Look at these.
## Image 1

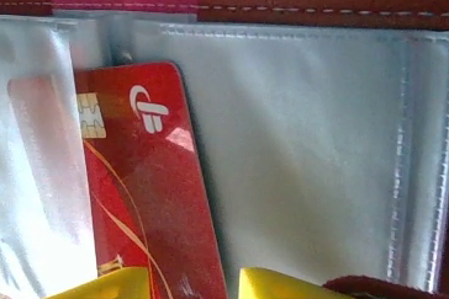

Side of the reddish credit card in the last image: left.
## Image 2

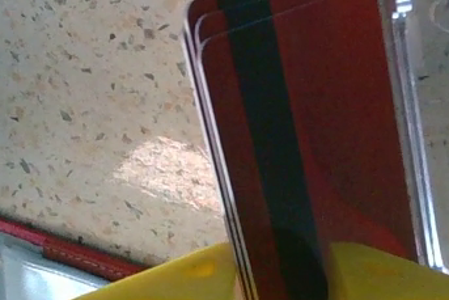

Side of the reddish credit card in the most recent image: right.
